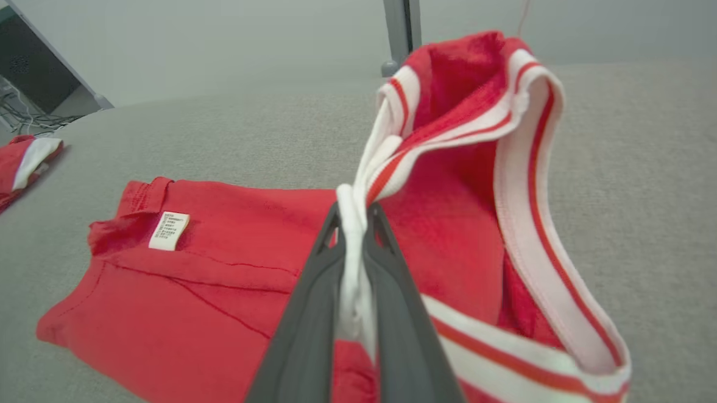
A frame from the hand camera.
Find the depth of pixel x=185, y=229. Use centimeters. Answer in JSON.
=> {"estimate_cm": 23.5}
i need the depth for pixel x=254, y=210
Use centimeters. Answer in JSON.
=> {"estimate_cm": 23.4}
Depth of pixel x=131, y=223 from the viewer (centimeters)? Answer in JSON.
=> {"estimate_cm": 24.0}
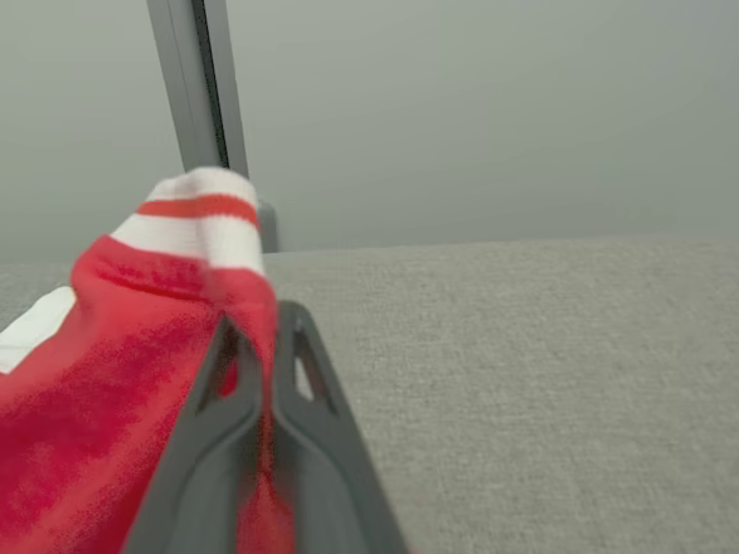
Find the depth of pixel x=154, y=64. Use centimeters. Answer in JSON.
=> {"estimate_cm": 52.2}
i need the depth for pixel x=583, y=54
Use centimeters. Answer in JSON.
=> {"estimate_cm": 54.0}
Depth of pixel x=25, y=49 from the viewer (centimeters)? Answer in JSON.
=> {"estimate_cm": 50.4}
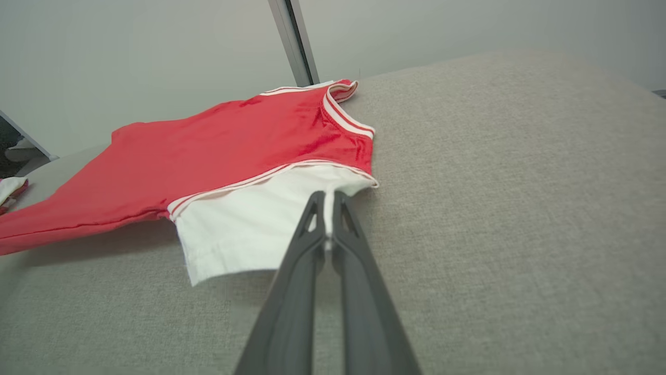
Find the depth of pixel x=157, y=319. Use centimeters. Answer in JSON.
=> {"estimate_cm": 18.2}
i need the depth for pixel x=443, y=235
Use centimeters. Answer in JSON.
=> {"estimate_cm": 17.6}
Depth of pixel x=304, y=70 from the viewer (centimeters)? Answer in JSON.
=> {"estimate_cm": 66.7}
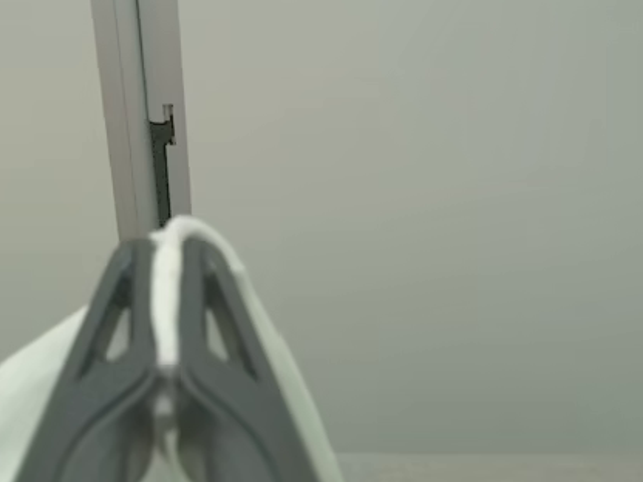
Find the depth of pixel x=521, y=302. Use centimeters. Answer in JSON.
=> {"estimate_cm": 67.0}
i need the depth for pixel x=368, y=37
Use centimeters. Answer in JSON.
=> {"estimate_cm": 58.2}
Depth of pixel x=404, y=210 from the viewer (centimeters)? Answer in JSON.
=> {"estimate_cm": 63.6}
